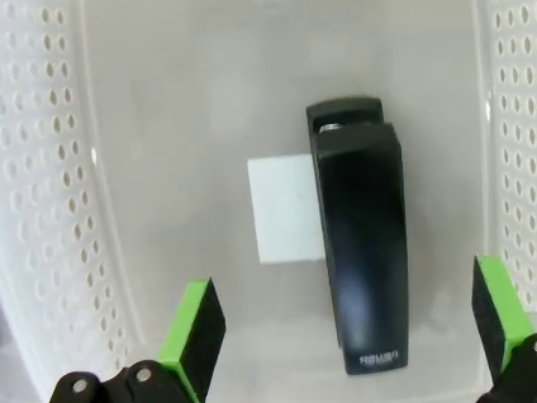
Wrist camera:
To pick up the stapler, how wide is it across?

about 1.1in

